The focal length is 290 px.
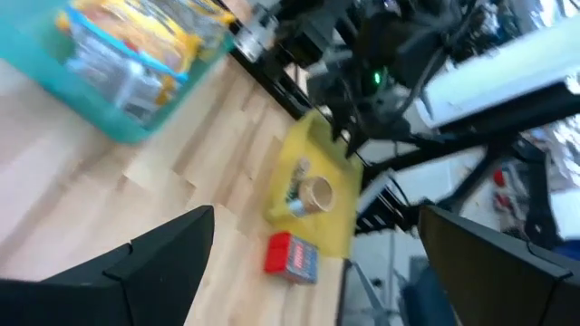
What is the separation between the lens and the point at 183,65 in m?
0.381

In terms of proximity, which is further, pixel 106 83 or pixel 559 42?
pixel 559 42

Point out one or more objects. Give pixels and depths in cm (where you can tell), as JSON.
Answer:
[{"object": "tray", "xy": [316, 167]}, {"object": "can", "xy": [312, 192], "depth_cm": 44.3}]

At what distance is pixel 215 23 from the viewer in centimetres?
42.8

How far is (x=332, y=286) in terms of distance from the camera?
57.8 centimetres

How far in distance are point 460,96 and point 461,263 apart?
4.842 m

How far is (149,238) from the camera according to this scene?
0.076 m

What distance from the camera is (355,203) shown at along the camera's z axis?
603 mm

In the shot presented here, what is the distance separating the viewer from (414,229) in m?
0.882

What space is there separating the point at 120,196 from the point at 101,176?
1.25 inches

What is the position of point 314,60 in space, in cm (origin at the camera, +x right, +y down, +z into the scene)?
(3.9, -19.5, 54.0)

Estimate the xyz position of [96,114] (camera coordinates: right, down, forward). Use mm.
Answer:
(-223, -58, 331)

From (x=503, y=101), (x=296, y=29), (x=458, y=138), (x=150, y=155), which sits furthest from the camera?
(x=503, y=101)

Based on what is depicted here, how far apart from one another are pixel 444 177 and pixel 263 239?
4.351m

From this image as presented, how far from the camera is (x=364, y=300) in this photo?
200.3 cm

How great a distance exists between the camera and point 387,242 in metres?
2.592

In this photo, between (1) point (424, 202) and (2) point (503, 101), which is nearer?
(1) point (424, 202)

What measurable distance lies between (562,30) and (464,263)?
4.817 meters
